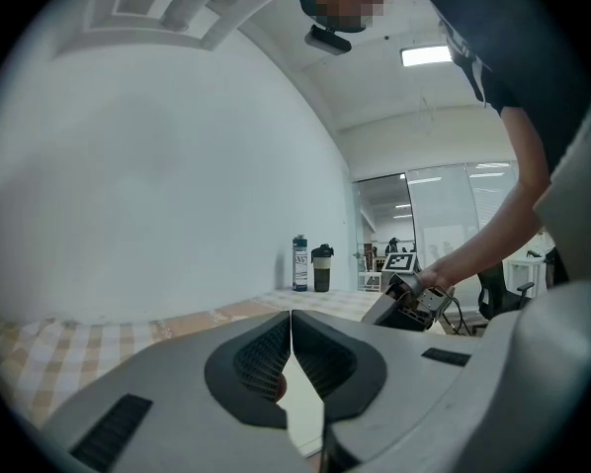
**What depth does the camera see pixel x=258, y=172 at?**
25.2 in

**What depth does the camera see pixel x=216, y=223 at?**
18.2 in

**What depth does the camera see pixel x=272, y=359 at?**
3.0 in

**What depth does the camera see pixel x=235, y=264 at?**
20.1 in

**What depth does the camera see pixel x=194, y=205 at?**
15.7 in

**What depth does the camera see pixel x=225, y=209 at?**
19.4 in

